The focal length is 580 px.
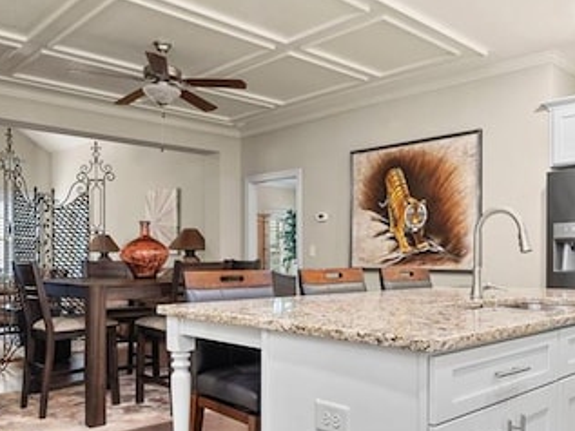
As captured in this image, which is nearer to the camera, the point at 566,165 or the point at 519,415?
the point at 519,415

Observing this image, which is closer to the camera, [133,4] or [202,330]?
[202,330]

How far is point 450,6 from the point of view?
3.72 meters

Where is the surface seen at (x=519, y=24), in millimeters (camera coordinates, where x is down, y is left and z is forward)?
(-1320, -1612, 3890)

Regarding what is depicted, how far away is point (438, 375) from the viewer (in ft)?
4.07

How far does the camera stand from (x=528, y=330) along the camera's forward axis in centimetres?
146

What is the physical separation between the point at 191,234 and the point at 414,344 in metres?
5.07

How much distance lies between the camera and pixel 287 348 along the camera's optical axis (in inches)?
63.3

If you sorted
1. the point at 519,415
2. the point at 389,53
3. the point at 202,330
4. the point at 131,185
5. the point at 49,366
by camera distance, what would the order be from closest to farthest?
the point at 519,415
the point at 202,330
the point at 49,366
the point at 389,53
the point at 131,185

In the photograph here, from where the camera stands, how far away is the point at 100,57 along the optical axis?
496 centimetres

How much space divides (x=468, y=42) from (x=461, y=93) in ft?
2.51

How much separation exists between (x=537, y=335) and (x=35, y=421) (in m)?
3.37

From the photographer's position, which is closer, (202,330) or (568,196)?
(202,330)

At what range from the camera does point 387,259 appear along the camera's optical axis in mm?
5502

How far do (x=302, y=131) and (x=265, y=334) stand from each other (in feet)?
16.8

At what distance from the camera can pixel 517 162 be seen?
4488 mm

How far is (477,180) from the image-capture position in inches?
187

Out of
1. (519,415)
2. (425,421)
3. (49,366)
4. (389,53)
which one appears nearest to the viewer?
(425,421)

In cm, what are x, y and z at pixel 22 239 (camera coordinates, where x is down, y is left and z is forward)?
(40, 378, 914)

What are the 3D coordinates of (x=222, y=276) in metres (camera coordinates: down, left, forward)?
(0.26, 0.26, 2.50)

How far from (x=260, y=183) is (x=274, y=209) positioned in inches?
153

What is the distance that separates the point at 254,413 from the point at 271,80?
4.01 meters

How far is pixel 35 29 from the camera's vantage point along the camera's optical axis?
14.6 feet
